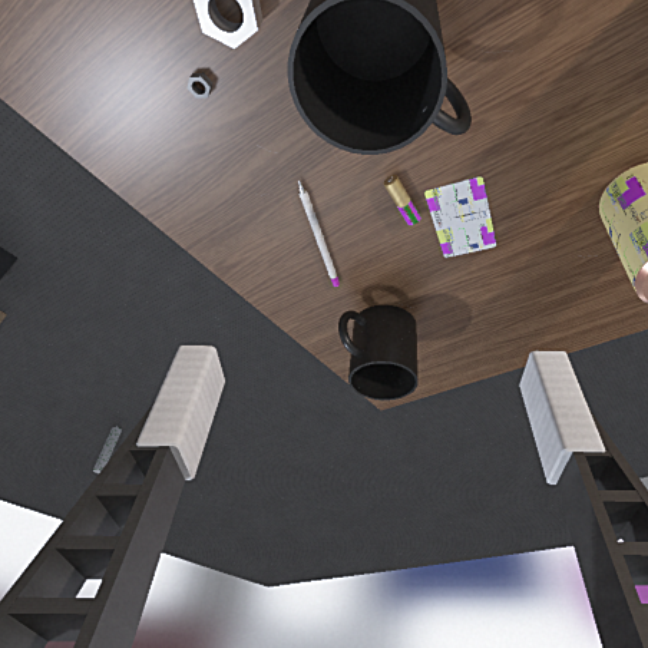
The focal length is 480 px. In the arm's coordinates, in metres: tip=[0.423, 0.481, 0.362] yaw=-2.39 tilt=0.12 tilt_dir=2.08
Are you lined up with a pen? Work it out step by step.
Pen: at (318, 234)
Going straight down, the gripper lands at: (390, 17)
Gap right in the image ≈ -0.064 m
Gap up in the image ≈ -0.195 m
Image right, in the arm's axes = (cos(yaw), sin(yaw)) = (cos(-2.39), sin(-2.39)) = (-0.731, -0.683)
Image up, in the arm's axes = (-sin(yaw), cos(yaw)) = (0.683, -0.731)
Move = gap right × image right + gap up × image up = -0.064 × (-0.731, -0.683) + (-0.195) × (0.683, -0.731) = (-0.086, 0.186) m
New position = tip + move = (0.423, 0.481) + (-0.086, 0.186) = (0.337, 0.667) m
Length of the move = √((-0.086)² + 0.186²) = 0.205 m
Lined up (within 0.02 m)? 0.205 ≥ 0.02, so no
